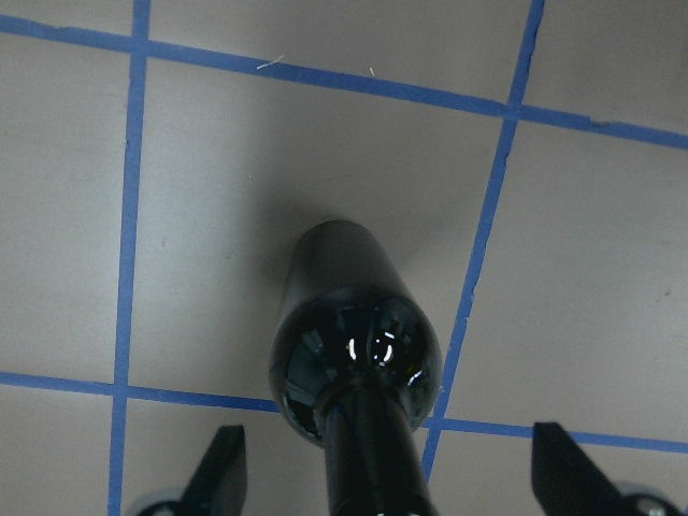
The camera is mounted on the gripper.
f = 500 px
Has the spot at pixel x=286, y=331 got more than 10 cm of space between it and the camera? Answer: yep
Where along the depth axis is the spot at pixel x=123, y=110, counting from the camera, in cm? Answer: 31.5 cm
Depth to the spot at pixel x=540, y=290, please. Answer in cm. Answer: 36.7 cm
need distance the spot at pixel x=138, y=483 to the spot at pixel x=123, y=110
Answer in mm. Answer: 282 mm
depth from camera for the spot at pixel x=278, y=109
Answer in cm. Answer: 32.1 cm
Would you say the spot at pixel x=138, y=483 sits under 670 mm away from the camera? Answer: yep
